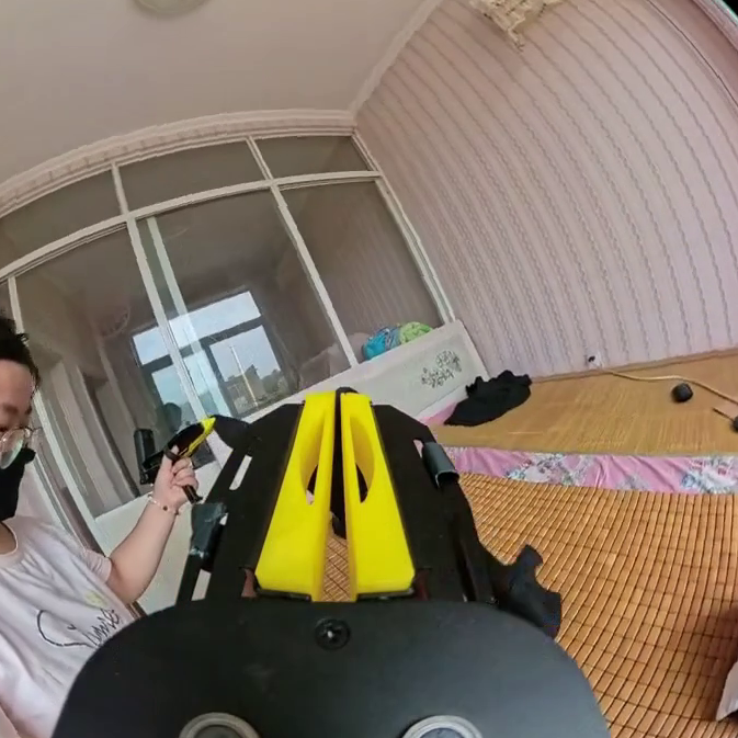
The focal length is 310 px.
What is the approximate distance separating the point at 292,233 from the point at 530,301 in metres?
1.436

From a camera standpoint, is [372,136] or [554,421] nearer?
[554,421]

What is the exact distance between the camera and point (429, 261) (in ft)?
6.649

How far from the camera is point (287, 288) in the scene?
1704 mm

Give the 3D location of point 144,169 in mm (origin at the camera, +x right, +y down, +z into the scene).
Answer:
(-1287, -1232, 1304)

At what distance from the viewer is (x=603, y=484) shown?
2.259 feet

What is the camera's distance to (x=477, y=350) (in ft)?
6.588

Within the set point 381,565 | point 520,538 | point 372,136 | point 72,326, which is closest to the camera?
point 381,565

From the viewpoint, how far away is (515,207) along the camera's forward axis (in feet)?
4.794

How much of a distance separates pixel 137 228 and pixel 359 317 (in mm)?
1428

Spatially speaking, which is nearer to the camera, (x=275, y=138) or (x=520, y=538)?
(x=520, y=538)

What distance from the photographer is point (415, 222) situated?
1.987 metres

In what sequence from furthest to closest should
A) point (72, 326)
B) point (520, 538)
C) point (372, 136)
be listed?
point (372, 136)
point (72, 326)
point (520, 538)

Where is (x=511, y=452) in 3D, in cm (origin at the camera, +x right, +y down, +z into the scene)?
(55.7, 31.0, 110.0)

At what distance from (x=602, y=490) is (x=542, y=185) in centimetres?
142.2

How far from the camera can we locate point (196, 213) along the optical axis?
147.2cm

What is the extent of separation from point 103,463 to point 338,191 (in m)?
2.169

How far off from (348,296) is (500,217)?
1016 millimetres

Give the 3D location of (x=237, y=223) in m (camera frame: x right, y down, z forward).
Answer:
(-0.746, -0.868, 1.590)

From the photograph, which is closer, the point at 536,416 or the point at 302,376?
the point at 536,416

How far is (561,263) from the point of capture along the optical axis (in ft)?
4.574

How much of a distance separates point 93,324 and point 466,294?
2.173 meters

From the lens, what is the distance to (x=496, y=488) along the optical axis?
927 millimetres
